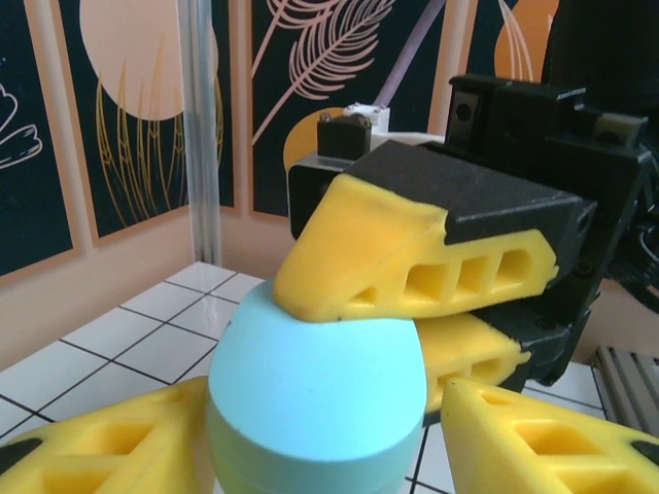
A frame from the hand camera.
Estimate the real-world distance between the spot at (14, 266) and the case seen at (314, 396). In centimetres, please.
58.4

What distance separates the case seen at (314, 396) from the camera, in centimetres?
6.9

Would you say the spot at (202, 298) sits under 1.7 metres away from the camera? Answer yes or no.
Yes.

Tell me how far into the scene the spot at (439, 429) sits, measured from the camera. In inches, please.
18.1

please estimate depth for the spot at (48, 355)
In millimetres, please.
529

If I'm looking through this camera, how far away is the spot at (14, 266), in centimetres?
50.5

